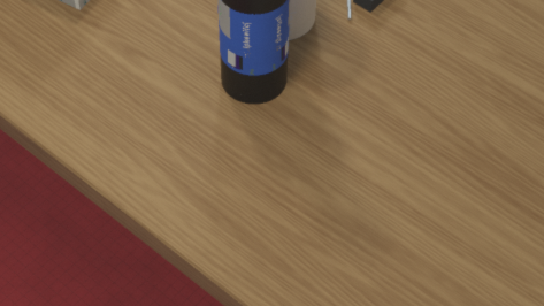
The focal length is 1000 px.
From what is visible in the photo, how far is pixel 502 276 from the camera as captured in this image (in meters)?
0.797

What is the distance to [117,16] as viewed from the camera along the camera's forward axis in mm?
957

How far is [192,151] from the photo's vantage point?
865mm

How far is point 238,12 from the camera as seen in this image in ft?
2.640

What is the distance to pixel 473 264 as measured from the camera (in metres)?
0.804

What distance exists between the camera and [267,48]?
840 millimetres

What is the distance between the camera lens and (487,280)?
2.609 ft
